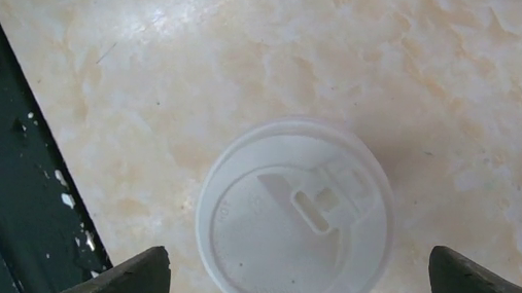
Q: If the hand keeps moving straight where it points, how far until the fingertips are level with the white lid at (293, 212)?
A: 3 cm
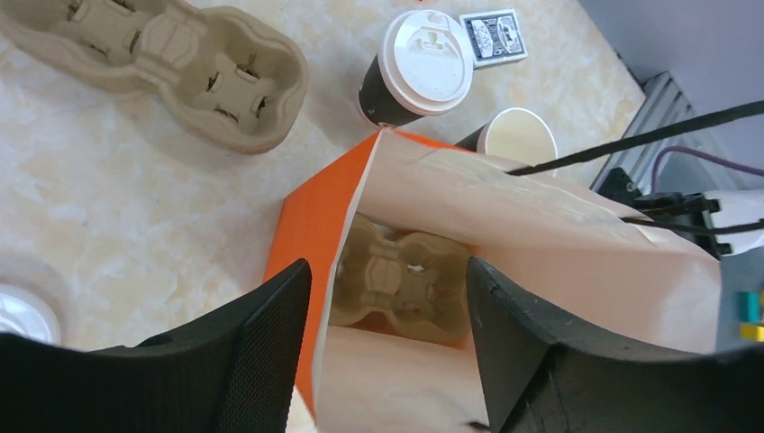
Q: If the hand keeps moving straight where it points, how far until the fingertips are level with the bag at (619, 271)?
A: 6 cm
